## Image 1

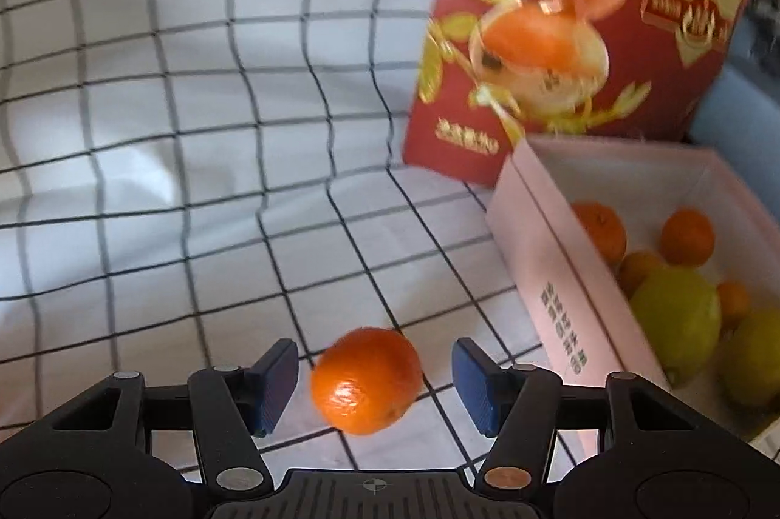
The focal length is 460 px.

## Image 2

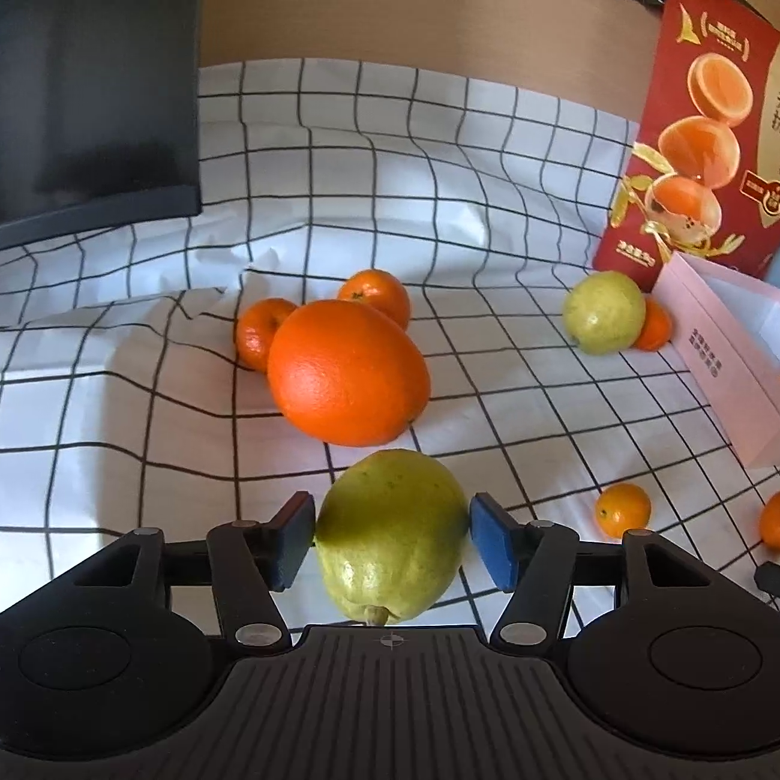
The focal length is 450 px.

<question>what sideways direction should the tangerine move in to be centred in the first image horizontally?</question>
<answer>Left.</answer>
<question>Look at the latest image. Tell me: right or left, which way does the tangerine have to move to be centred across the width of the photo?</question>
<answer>Right.</answer>
